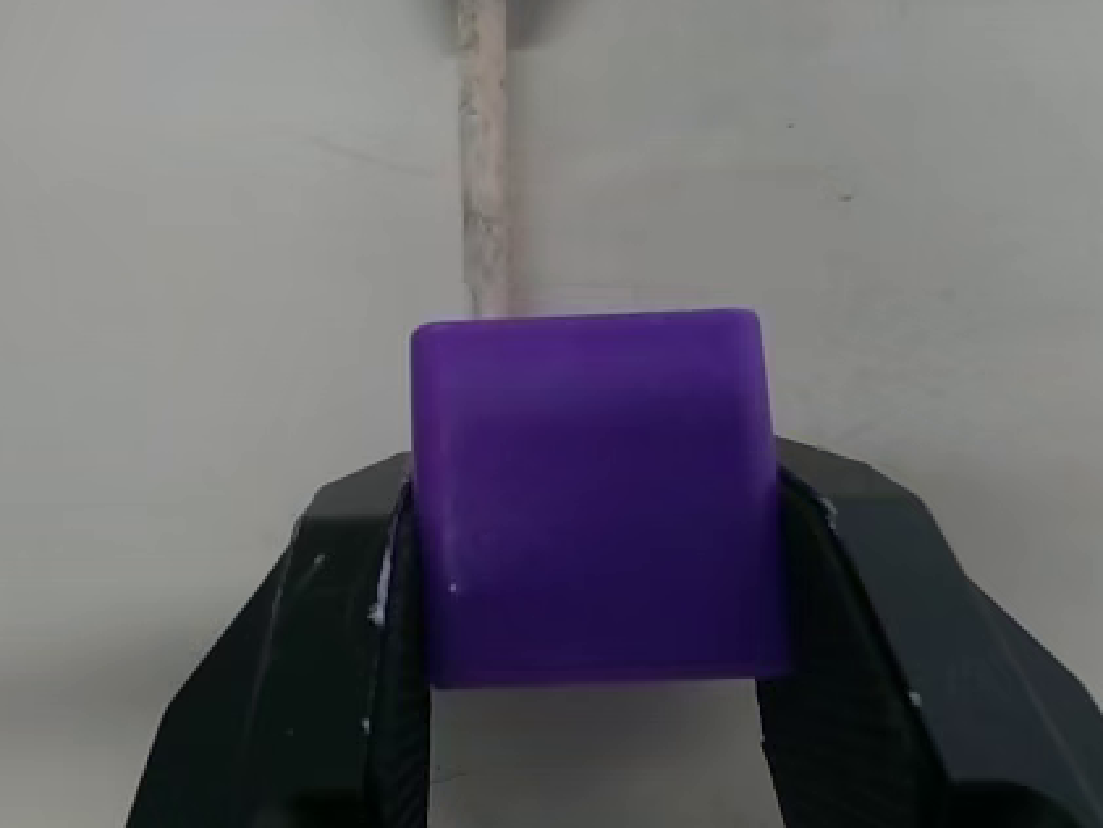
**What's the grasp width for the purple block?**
0.028 m

